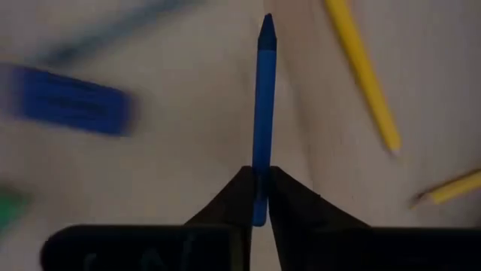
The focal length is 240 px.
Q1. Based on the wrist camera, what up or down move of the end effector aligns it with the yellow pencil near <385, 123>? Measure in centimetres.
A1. The TCP, moving up or down in the tool frame to center on the yellow pencil near <385, 123>, needs to go 1.8 cm up.

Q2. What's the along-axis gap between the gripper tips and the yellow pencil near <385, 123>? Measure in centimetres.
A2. Only counting the approach direction, the yellow pencil near <385, 123> is forward of the fingertip plane by 3.0 cm.

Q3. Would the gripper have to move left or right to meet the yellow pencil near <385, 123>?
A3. The lateral correction needed for the yellow pencil near <385, 123> is to the right.

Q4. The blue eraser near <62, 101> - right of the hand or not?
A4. No.

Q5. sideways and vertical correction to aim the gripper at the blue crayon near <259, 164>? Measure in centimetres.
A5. You point straight at the blue crayon near <259, 164> after moving 0.3 cm left and 1.3 cm up.

